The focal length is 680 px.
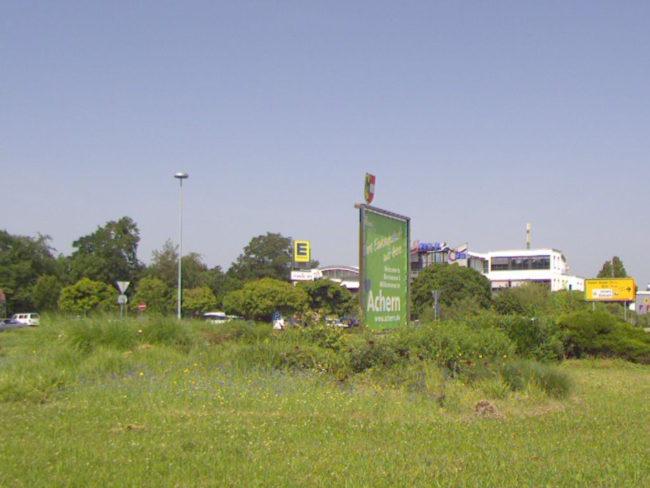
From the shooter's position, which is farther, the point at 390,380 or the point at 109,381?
the point at 390,380

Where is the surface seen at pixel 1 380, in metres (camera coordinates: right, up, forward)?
(-3.65, -1.48, 7.73)

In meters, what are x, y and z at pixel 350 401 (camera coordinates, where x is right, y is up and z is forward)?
(0.30, -1.70, 7.51)

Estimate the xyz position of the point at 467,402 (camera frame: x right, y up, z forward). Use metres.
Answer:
(1.62, -1.73, 7.55)

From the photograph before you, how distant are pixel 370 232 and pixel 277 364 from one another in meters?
6.94

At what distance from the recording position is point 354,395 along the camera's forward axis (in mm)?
7598

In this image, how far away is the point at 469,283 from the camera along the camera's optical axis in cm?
4921

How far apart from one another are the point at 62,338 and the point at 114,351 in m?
1.73

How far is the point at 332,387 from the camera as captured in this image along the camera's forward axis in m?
7.98

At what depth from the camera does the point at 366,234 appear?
1485 centimetres

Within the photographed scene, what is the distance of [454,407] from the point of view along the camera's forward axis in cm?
749

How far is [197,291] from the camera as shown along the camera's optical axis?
239 feet

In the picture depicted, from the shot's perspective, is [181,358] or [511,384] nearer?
[511,384]

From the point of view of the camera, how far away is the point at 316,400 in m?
7.37

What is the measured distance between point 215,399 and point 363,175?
8.17m

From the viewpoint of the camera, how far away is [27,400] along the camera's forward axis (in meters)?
7.00

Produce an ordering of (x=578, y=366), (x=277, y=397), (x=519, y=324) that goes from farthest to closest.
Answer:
(x=519, y=324)
(x=578, y=366)
(x=277, y=397)

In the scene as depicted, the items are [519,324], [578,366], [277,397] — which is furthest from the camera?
[519,324]

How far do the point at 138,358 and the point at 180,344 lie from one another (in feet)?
6.94

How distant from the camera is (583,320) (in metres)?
16.1

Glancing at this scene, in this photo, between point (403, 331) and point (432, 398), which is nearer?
point (432, 398)

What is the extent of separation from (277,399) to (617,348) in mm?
11251

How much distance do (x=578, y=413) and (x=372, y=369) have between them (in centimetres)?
316
